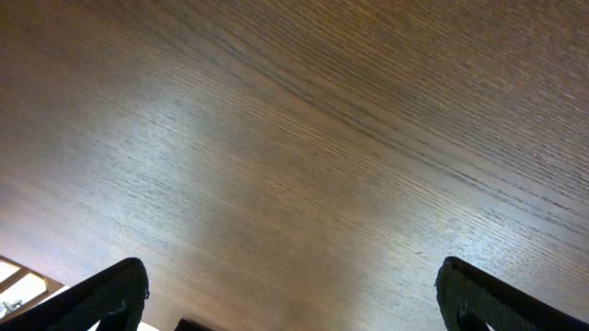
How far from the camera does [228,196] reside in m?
0.241

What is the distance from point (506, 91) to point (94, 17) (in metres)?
0.247

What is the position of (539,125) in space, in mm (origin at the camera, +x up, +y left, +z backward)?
(22, -130, -157)

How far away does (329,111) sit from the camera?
7.17 inches

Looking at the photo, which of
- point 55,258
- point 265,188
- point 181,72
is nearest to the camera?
point 181,72

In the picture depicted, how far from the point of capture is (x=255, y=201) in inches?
9.33

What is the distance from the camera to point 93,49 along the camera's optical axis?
20.0 cm

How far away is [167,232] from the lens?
0.945 feet

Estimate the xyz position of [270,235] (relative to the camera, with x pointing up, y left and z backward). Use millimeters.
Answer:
(-59, 22, -254)

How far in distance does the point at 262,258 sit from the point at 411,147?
166 millimetres

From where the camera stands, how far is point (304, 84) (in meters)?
0.177

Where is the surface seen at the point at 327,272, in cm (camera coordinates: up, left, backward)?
(-9.3, -2.7, -26.0)

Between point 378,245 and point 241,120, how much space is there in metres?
0.138

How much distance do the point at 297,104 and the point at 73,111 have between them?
0.185 meters

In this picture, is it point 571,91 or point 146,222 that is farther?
point 146,222

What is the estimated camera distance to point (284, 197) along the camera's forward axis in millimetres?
227

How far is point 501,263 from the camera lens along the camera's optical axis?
20.9cm

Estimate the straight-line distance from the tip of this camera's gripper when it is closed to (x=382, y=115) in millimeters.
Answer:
115

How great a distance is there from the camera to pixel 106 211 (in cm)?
29.5

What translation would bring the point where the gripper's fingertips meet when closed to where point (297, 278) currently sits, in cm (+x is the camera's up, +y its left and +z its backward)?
(-6.9, -0.3, -18.0)

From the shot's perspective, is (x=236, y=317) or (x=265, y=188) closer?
(x=265, y=188)

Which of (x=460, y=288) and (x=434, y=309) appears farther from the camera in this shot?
(x=434, y=309)

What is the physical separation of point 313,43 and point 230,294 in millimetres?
268

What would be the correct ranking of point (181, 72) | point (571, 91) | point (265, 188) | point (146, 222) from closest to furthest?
1. point (571, 91)
2. point (181, 72)
3. point (265, 188)
4. point (146, 222)

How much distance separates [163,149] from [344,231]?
15.4 centimetres

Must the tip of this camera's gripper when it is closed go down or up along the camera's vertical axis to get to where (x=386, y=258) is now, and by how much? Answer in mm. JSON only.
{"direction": "down", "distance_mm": 39}

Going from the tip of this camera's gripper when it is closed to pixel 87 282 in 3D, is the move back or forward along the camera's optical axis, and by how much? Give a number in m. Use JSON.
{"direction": "back", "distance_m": 0.021}
